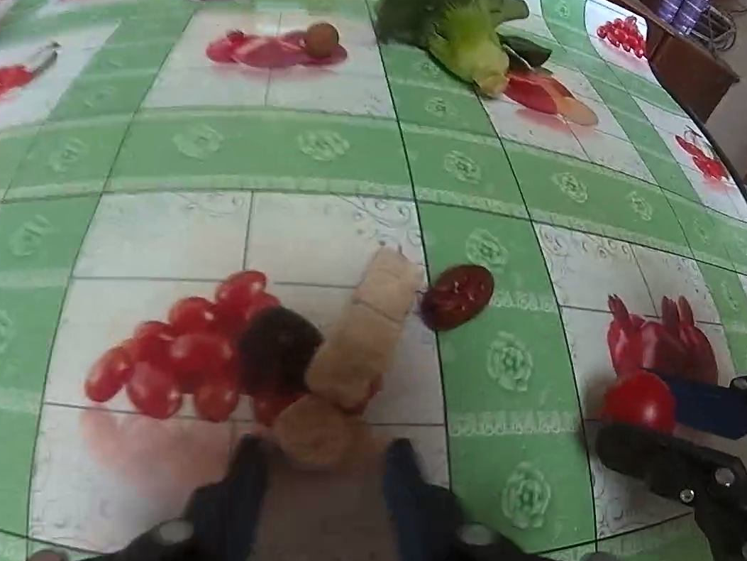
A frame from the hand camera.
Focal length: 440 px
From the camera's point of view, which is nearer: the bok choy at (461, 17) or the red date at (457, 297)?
The red date.
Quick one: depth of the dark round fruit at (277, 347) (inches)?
4.8 in.
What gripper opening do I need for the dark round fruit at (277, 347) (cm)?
2.1 cm.
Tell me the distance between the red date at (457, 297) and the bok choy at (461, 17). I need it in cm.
19.9 cm.
